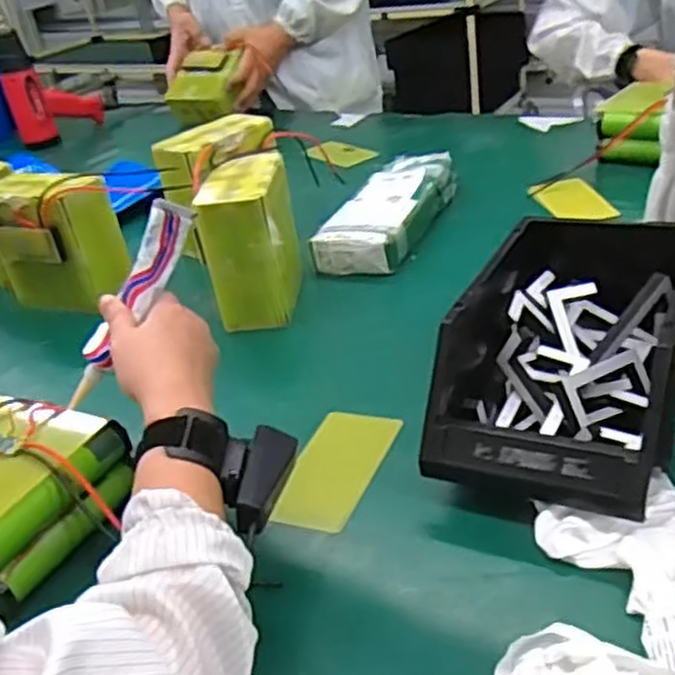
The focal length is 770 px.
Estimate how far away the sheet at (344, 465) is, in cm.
61.8
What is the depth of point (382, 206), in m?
0.96
